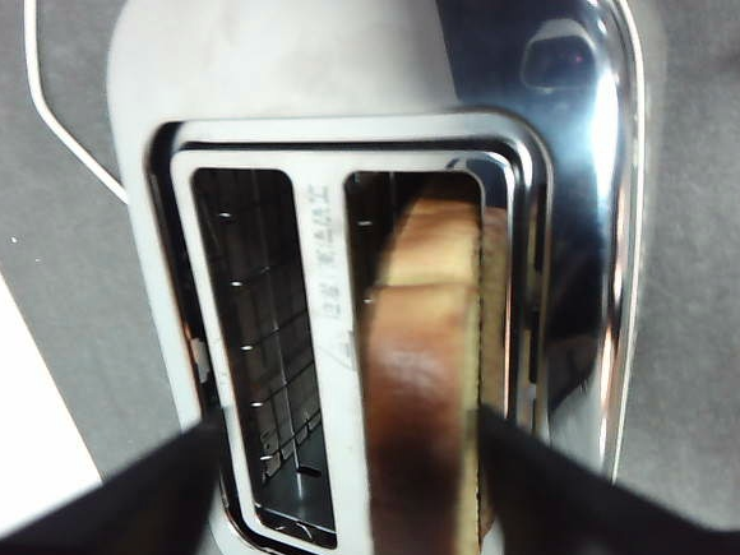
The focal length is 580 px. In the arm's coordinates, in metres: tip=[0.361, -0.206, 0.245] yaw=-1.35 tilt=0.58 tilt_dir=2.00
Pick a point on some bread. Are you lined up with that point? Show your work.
Bread: pixel (420, 360)
Spot straight below the gripper: (444, 352)
Gap right in the picture ≈ 0.014 m (as if seen from straight overhead; perspective puts the point's pixel left of the landing spot)
Gap up in the picture ≈ 0.028 m
Picture right, in the arm's axes = (cos(yaw), sin(yaw)) = (cos(-1.35), sin(-1.35)) = (0.219, -0.976)
Picture up, in the arm's axes = (-sin(yaw), cos(yaw)) = (0.976, 0.219)
Move = gap right * picture right + gap up * picture up = 0.014 * (0.219, -0.976) + 0.028 * (0.976, 0.219) = (0.030, -0.008) m
Goal = tip + move = (0.361, -0.206) + (0.030, -0.008) = (0.391, -0.214) m
Distance to move = sqrt(0.030^2 + (-0.008)^2) = 0.031 m
Lined up (within 0.02 m)? 0.031 >= 0.02, so no
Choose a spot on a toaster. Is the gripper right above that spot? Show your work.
Toaster: pixel (281, 128)
Spot straight below the gripper: (444, 352)
Gap right in the picture ≈ -0.049 m
Gap up in the picture ≈ 0.055 m
Picture right, in the arm's axes = (cos(yaw), sin(yaw)) = (cos(-1.35), sin(-1.35)) = (0.219, -0.976)
Picture up, in the arm's axes = (-sin(yaw), cos(yaw)) = (0.976, 0.219)
Move = gap right * picture right + gap up * picture up = -0.049 * (0.219, -0.976) + 0.055 * (0.976, 0.219) = (0.043, 0.060) m
Goal = tip + move = (0.361, -0.206) + (0.043, 0.060) = (0.404, -0.146) m
Distance to move = sqrt(0.043^2 + 0.060^2) = 0.074 m
Lined up (within 0.02 m)? 0.074 >= 0.02, so no
